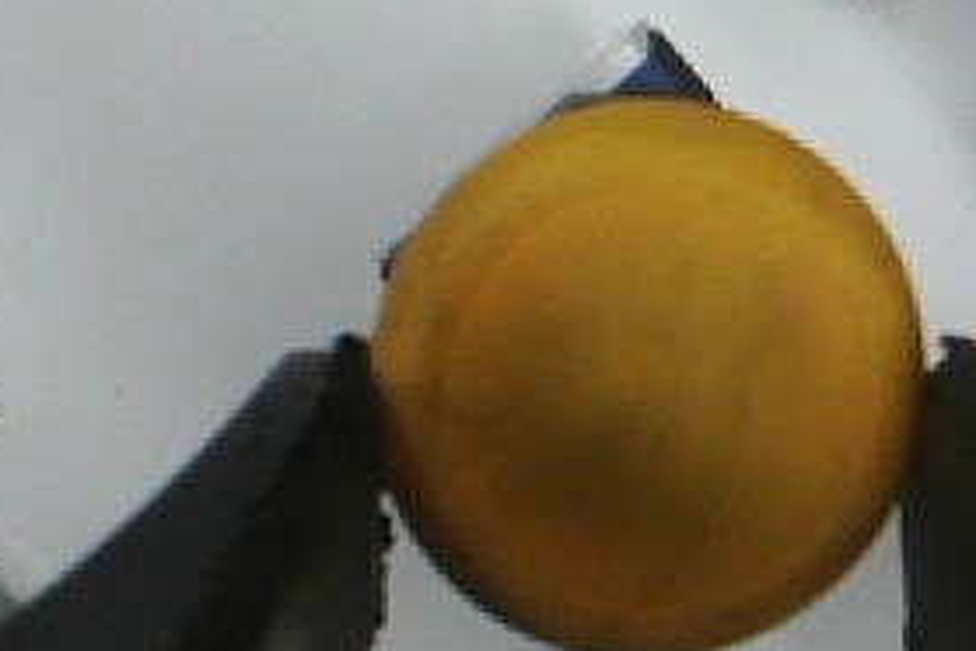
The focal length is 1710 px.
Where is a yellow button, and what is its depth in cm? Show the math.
Location: (652, 320)
Opposite edges: (452, 574), (842, 183)
Apparent span = √((842 - 452)² + (574 - 183)²) = 552 px
True span ≈ 3.8 cm
Distance from the camera = focal length × true span / apparent span = 1710 × 3.8 / 552 = 11.8 cm
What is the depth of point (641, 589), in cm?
11.7
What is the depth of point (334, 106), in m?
0.231
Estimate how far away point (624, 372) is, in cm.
11.6
